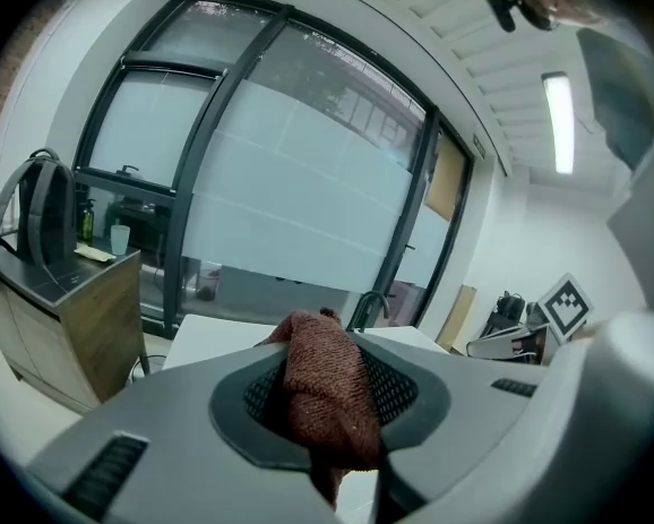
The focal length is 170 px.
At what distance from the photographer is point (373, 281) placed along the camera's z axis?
152.9 centimetres

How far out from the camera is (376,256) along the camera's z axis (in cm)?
145.0

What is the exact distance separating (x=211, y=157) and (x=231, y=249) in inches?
22.15

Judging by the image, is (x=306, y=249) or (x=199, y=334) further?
(x=306, y=249)

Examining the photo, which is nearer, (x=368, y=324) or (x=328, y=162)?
(x=328, y=162)

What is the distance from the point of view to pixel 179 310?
0.958 m

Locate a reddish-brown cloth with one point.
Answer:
(325, 388)

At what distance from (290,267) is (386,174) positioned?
3.441 feet

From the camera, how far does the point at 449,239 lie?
70.36 inches

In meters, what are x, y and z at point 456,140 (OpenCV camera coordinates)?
(1.472, -1.362, 1.404)

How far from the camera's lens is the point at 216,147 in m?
0.765

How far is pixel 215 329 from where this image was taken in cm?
56.8

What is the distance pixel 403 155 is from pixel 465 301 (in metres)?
1.852

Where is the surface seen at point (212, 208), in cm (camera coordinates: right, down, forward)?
(-67.4, -30.9, 86.7)

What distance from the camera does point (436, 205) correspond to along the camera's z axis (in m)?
1.550

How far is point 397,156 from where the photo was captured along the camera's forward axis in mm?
1246

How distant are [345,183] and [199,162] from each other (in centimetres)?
93.7
